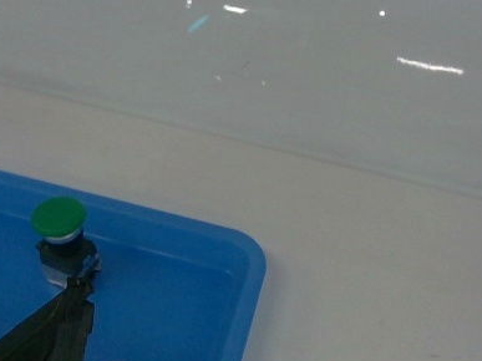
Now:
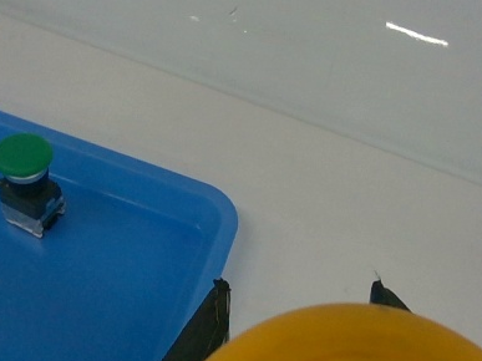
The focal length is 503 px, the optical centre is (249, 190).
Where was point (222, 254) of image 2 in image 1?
[252, 297]
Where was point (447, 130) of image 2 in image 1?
[467, 154]
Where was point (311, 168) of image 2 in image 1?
[335, 205]
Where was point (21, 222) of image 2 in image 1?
[61, 281]
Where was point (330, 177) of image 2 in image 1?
[355, 212]
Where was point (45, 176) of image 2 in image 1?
[80, 235]
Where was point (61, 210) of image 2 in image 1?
[98, 267]
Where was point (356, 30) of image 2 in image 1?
[364, 69]
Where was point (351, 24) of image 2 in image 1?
[359, 64]
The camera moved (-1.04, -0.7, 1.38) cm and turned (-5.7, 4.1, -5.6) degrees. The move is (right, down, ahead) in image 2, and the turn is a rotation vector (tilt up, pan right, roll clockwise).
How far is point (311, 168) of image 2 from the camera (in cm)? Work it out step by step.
Same point in image 1: (335, 205)
Lens distortion: small
Without the rotation = (335, 205) rotated by (5.7, -4.1, 5.6) degrees = (299, 162)
Parallax in x = 299 - 311 = -12 px
Pixels from centre = 299 - 249 = 50 px
Depth = (focal length × move right - pixels from centre × move ahead) / parallax = (503 × (-1.04) - 50 × 1.38) / (-12) = (-523.12 - 69) / (-12) = -592.12 / (-12) = 49.3 cm
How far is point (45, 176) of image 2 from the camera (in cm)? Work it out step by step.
Same point in image 1: (80, 235)
Lens distortion: small
Without the rotation = (80, 235) rotated by (5.7, -4.1, 5.6) degrees = (38, 167)
Parallax in y = 167 - 176 = -9 px, too small to triangulate
Depth by eye ≈ 33.9 cm
